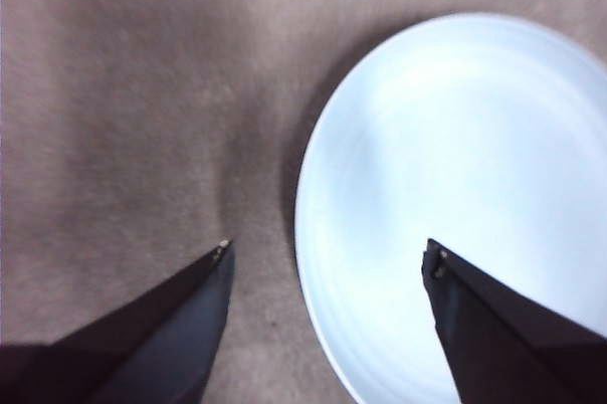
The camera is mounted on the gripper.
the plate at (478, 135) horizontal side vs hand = Right
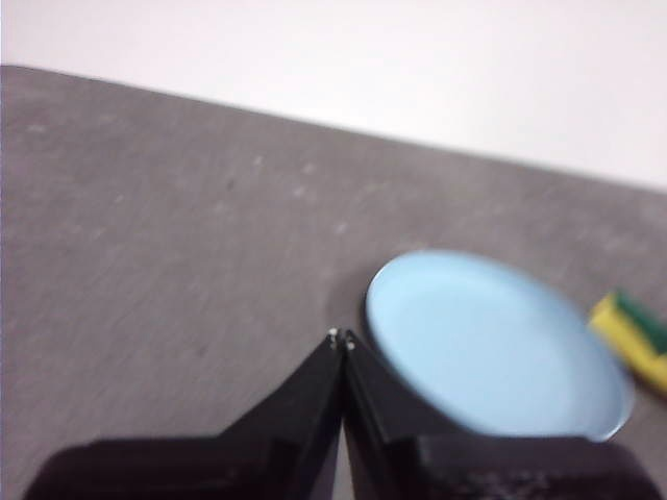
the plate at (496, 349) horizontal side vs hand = Right
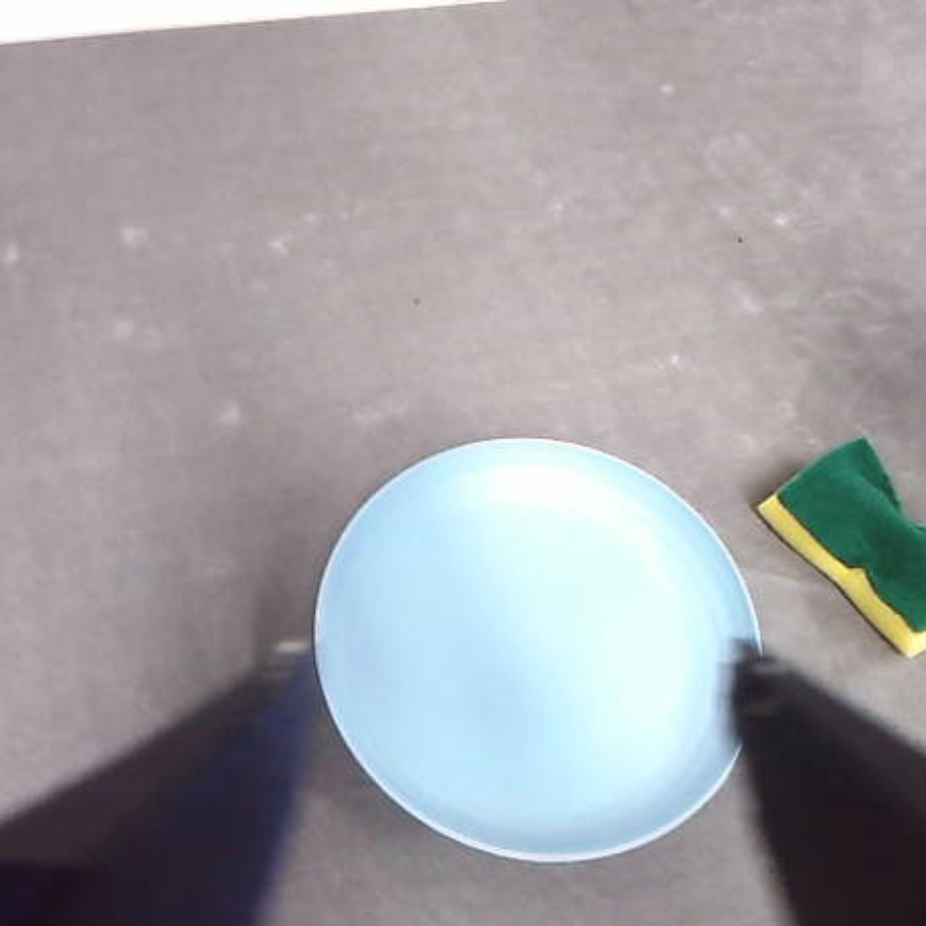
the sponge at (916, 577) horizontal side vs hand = Right
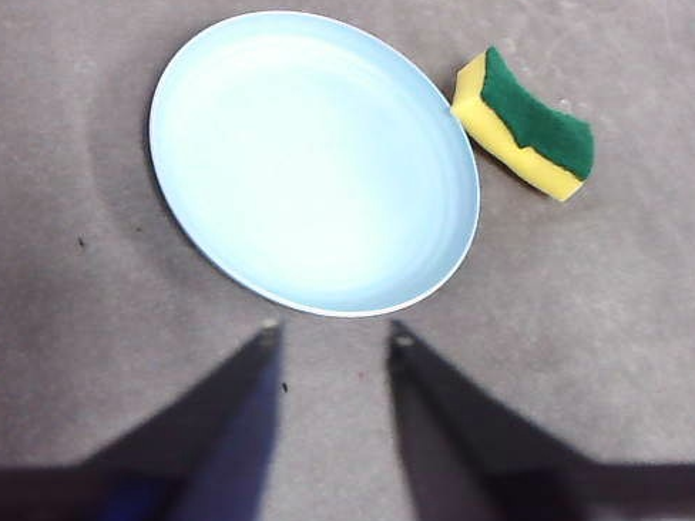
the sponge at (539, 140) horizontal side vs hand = Right
